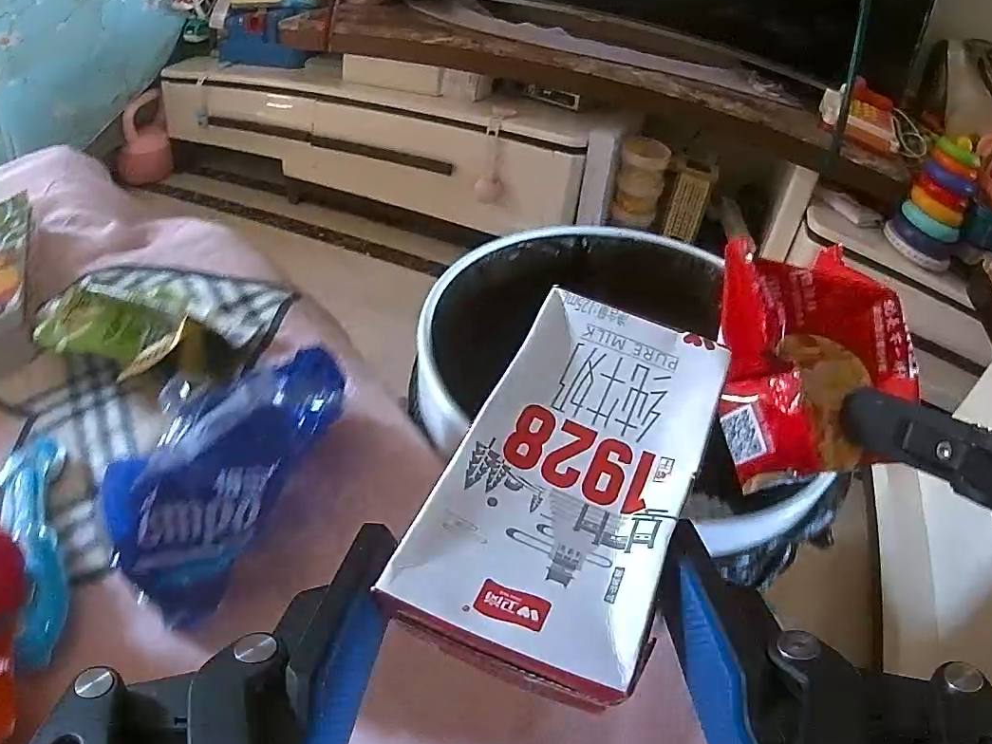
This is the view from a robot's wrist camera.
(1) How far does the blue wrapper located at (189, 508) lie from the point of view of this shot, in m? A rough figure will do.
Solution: Approx. 0.15 meters.
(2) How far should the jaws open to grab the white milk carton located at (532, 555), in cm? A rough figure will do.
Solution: Approx. 4 centimeters.
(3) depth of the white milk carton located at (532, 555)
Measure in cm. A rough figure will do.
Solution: Approx. 10 centimeters.
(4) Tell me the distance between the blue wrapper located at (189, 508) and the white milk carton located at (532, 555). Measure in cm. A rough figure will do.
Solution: Approx. 11 centimeters.
